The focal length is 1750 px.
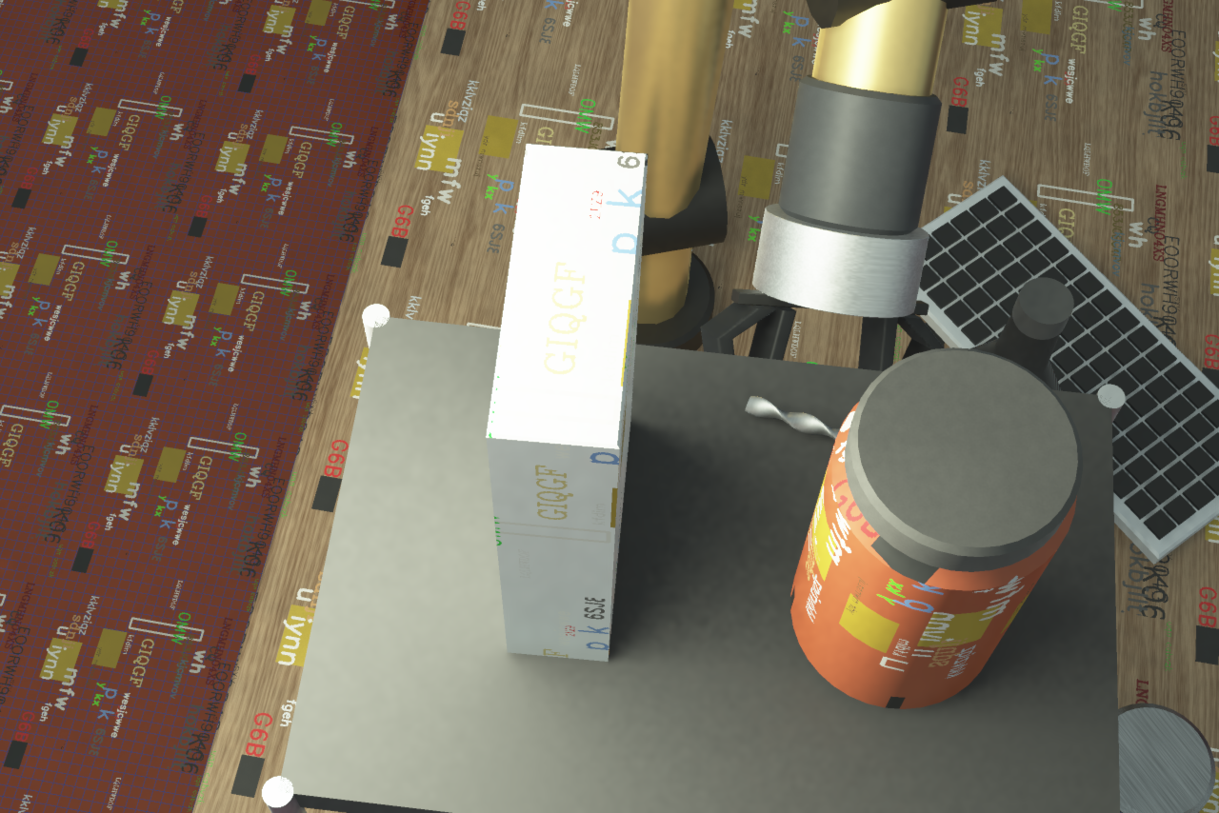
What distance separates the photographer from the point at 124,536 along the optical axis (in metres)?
2.046

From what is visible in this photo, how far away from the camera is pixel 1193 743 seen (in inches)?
40.93

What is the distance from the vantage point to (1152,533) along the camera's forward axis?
3.962 feet

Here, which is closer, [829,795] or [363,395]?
[829,795]

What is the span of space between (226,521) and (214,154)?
1.742ft

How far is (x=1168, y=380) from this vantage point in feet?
4.147

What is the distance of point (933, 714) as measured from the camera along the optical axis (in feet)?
1.971

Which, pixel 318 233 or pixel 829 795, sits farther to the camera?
pixel 318 233

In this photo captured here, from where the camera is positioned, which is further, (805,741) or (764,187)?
(764,187)

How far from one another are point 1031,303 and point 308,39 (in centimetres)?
163.6

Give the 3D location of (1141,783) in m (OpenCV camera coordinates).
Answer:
(0.313, 0.222, 1.028)

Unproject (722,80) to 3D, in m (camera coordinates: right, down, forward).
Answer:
(0.090, -0.261, 1.400)

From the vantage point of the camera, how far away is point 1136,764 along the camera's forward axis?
3.389ft

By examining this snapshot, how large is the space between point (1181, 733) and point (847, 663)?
54.7 centimetres

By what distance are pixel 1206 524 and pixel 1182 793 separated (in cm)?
25.5

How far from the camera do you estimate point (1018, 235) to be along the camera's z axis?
51.81 inches

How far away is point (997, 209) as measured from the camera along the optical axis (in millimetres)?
1330

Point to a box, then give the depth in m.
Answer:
[566, 396], 0.464 m
